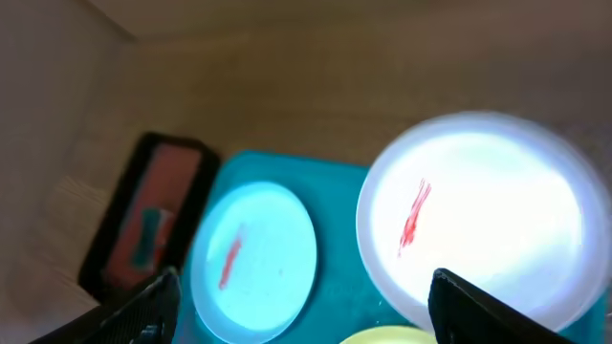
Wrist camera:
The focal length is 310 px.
From the fingertips, the distance to the white plate at (513,224) comes to 24.8 centimetres.
From the hand's current position, the light blue plate at (253,267) is to the left.
